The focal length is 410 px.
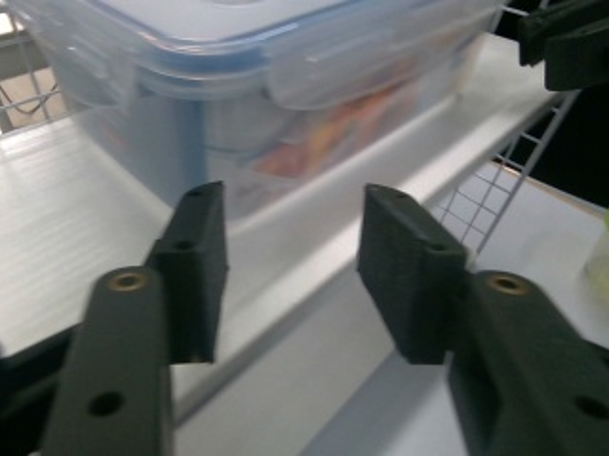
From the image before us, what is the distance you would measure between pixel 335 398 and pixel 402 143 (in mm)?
192

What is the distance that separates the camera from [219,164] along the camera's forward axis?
0.134m

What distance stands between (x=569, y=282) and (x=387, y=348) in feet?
0.704

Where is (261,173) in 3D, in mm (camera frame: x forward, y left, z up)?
(148, 16, 20)

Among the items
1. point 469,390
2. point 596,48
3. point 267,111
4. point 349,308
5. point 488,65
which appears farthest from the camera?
point 349,308

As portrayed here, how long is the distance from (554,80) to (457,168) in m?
0.055

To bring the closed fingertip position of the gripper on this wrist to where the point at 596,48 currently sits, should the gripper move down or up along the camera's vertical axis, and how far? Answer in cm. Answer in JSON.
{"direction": "up", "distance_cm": 7.5}

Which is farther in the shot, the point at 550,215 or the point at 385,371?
the point at 550,215

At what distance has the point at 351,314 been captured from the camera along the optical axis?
1.144 ft

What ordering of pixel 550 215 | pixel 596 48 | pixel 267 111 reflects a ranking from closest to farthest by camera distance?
pixel 267 111, pixel 596 48, pixel 550 215

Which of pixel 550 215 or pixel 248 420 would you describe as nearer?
pixel 248 420

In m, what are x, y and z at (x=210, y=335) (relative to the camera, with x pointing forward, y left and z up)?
(0.086, 0.020, -0.023)

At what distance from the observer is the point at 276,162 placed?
0.152 meters

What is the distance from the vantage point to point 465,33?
0.199m

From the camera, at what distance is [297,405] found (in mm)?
290

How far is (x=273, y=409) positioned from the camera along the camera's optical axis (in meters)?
0.286

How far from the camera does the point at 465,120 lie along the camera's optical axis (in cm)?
21.8

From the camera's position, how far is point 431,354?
0.090 metres

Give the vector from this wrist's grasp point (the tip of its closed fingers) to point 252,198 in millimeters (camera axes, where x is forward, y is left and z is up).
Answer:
(39, 19, 13)

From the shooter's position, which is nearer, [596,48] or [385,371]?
[596,48]

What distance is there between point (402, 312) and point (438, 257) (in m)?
0.018

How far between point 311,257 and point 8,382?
0.089 metres

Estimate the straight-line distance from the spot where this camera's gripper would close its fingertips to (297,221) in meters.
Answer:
0.037

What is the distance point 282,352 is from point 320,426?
6.0cm

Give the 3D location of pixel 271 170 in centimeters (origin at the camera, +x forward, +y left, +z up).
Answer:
(15.1, 1.3, 2.1)

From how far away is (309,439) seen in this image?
10.83 inches

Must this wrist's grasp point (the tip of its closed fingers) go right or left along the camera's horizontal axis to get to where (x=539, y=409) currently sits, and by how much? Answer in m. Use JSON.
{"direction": "right", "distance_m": 0.027}
